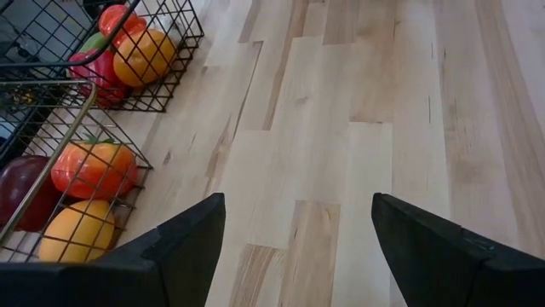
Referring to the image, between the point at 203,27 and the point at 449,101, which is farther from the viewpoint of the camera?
the point at 203,27

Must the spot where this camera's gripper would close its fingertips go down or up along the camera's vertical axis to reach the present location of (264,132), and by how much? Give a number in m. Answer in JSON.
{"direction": "up", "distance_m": 0.046}

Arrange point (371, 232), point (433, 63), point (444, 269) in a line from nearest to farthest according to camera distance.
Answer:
point (444, 269)
point (371, 232)
point (433, 63)

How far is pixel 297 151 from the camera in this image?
29.6cm

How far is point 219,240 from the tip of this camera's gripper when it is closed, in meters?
0.034

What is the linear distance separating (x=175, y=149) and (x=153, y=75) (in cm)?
13.3

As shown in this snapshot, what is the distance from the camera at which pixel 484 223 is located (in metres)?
0.216

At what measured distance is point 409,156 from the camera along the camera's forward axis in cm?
26.0

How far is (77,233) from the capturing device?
0.864ft

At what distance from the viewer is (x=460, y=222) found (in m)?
0.222

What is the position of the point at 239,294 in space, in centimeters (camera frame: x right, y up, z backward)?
(-3.1, -12.2, -24.2)

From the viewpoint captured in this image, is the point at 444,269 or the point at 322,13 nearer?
the point at 444,269

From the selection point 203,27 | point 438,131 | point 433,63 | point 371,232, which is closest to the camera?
point 371,232

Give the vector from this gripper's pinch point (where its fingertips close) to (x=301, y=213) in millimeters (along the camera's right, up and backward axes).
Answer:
(16, -35, -152)

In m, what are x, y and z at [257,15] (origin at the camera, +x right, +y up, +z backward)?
(-0.027, 0.222, -0.435)

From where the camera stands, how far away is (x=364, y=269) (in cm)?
22.5

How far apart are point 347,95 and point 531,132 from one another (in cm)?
16.8

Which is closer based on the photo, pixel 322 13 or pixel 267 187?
pixel 267 187

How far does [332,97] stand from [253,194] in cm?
14.2

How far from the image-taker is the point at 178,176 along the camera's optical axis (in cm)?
32.3

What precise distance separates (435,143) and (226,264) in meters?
0.227

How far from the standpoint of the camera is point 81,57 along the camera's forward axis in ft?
1.279

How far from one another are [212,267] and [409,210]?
2.64 inches

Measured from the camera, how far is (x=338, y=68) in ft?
1.103

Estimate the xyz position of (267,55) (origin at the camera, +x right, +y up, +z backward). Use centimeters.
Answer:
(-1.0, 13.9, -38.3)

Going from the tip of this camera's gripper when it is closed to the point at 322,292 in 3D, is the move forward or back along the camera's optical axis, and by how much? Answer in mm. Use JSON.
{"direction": "forward", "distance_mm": 116}

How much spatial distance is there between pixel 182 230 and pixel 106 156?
262mm
